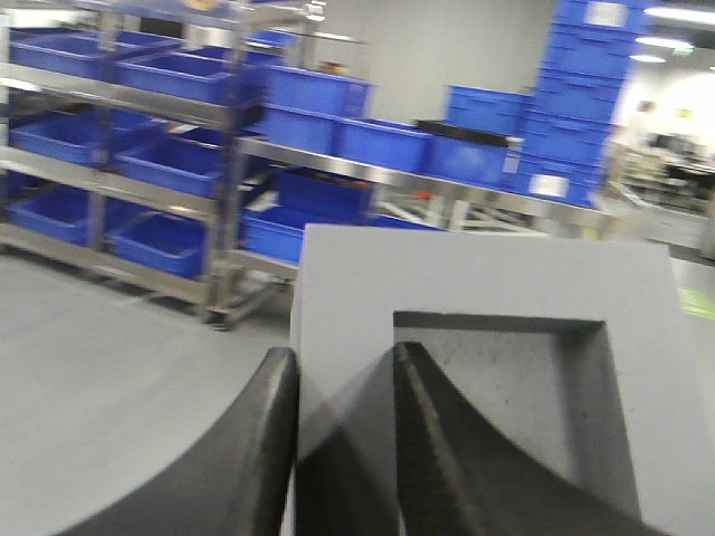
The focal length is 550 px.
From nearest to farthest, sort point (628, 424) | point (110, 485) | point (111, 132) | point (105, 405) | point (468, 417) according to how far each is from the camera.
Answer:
point (468, 417) → point (628, 424) → point (110, 485) → point (105, 405) → point (111, 132)

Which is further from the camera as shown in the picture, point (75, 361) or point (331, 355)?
point (75, 361)

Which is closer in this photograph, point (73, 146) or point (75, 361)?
point (75, 361)

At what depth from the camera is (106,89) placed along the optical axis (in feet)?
8.20

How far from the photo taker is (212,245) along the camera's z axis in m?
2.45

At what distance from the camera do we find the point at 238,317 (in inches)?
105.18

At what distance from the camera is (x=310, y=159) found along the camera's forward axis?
2224 millimetres

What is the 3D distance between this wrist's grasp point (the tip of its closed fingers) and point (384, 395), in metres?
0.009

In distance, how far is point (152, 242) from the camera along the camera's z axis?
288.8 centimetres

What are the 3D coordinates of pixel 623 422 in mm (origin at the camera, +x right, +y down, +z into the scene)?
(60, 38, 119)

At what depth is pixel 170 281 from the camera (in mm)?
2589

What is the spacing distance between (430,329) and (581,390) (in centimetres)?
3.8

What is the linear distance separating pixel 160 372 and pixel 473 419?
7.194 feet

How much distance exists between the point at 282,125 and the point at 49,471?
1.52m

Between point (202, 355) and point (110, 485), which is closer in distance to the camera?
point (110, 485)

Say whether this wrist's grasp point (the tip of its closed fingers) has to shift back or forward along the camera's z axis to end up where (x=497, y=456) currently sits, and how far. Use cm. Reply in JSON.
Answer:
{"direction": "back", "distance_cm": 4.3}

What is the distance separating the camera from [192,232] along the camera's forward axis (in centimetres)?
282.3

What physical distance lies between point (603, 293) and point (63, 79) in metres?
2.92

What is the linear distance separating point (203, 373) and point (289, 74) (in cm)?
124.7

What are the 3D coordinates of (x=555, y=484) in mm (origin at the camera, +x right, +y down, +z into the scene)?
(27, 30, 71)

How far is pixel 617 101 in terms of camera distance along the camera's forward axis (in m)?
1.93

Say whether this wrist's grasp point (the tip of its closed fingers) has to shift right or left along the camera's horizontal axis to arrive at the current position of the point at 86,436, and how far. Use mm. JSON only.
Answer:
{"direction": "left", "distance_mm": 793}

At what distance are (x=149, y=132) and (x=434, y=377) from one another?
117.62 inches

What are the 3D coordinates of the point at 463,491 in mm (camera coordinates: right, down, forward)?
(15, 31, 70)

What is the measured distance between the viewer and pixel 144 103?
2.44 meters

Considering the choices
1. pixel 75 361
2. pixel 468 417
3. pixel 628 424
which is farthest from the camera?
pixel 75 361

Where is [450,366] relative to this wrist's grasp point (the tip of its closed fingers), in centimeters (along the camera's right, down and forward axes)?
(2.5, -0.2, 1.0)
